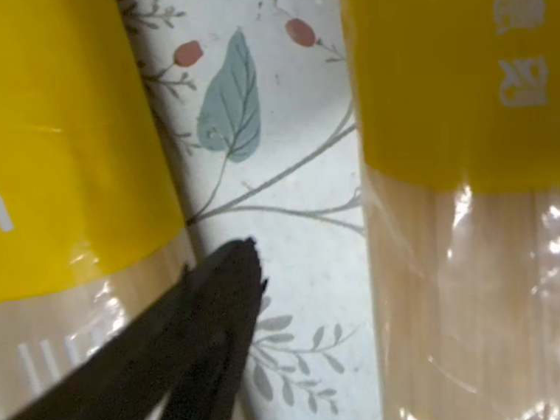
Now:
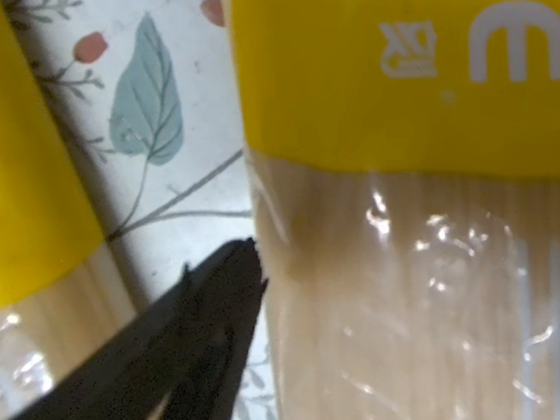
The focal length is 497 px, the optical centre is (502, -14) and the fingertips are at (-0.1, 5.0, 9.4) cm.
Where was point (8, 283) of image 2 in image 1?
[109, 254]
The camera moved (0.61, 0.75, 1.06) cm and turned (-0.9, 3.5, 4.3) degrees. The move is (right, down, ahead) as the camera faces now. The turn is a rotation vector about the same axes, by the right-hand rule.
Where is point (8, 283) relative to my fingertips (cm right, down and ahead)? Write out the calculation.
In image 1: (109, 254)
Lens distortion: small
With the camera's turn undone = (109, 254) rotated by (0.9, -3.5, -4.3) degrees = (83, 288)
Parallax in x = 83 − 8 = 75 px
Pixels from centre = 83 − 502 = -419 px
Depth = (focal length × move right − pixels from centre × move ahead) / parallax = (497 × 0.61 − (-419) × 1.06) / 75 = (303.17 − (-444.14)) / 75 = 747.31 / 75 = 10.0 cm
Right of the camera ≈ -9.9 cm
Down from the camera ≈ 5.6 cm
From the fingertips = (right, down, depth) − fingertips = (-9.9, 5.6, 10.0) − (-0.1, 5.0, 9.4) = (-9.8, 0.6, 0.6) cm
If I closed now, would that point be between the fingertips? no
